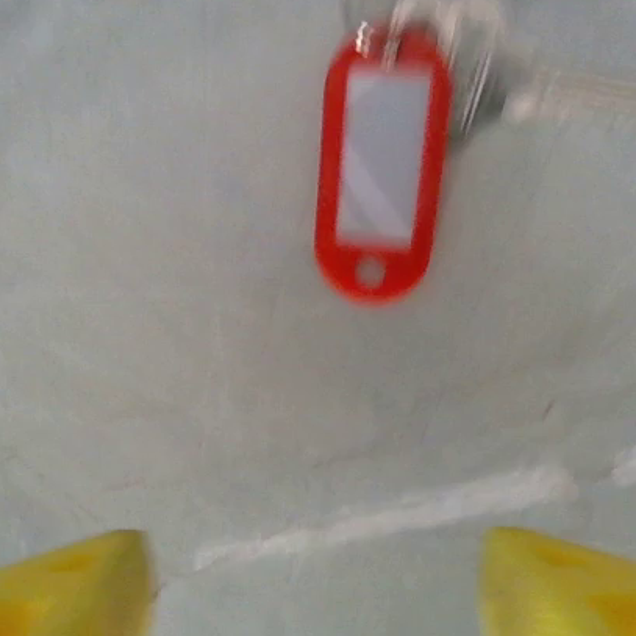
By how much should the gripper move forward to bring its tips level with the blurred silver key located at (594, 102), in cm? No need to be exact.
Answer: 4cm
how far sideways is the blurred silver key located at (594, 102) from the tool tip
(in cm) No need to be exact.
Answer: right by 5cm
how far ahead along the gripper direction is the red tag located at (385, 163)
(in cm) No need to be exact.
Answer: 5cm
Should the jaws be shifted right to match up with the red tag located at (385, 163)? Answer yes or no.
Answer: yes
